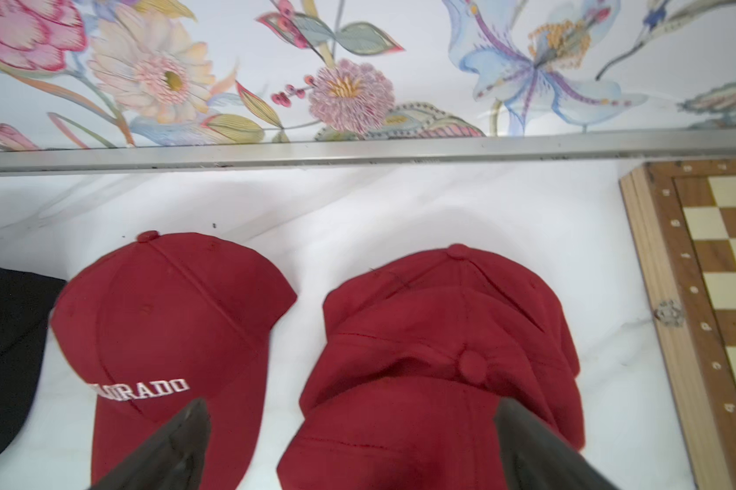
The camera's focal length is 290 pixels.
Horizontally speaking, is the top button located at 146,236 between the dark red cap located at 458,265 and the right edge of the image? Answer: no
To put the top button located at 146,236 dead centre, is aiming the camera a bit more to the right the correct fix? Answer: no
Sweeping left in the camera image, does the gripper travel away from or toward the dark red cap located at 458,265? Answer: away from
